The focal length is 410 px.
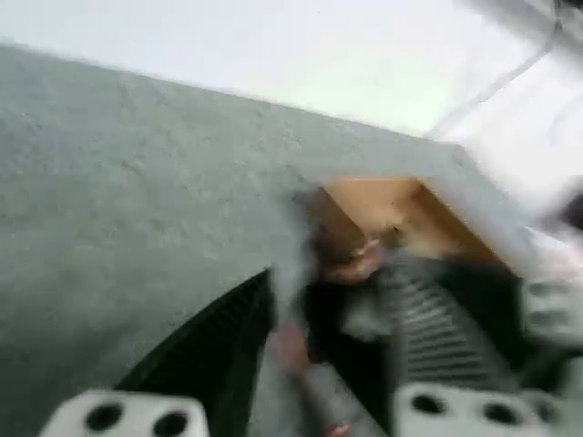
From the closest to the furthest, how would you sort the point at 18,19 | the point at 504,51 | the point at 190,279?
the point at 190,279 < the point at 18,19 < the point at 504,51

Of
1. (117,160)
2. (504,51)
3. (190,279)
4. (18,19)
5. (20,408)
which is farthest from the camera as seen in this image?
(504,51)

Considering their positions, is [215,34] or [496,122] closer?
[215,34]

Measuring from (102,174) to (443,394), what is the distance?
26.2cm

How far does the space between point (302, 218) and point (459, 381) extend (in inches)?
10.24

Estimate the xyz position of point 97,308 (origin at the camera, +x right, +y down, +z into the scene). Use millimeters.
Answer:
(-98, 45, 208)

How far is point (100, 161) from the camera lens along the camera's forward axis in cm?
28.4

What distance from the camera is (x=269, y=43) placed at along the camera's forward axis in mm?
481

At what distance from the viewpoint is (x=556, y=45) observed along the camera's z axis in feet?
2.294

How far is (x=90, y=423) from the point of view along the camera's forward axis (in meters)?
0.071

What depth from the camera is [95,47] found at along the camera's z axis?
389mm

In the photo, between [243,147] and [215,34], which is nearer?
[243,147]

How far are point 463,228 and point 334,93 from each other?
10.78 inches

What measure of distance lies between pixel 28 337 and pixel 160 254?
81mm

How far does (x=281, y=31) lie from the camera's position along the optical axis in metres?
0.477

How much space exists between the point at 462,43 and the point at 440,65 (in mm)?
41

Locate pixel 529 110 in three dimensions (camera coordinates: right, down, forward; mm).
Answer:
(466, -211, 809)

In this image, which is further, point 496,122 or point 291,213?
point 496,122

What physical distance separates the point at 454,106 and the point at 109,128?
1.943ft

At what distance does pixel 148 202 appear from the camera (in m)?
0.274

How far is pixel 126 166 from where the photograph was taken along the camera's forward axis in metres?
0.291

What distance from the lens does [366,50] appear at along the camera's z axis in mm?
549

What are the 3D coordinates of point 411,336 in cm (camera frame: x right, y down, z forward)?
(2.7, 2.7, 9.4)
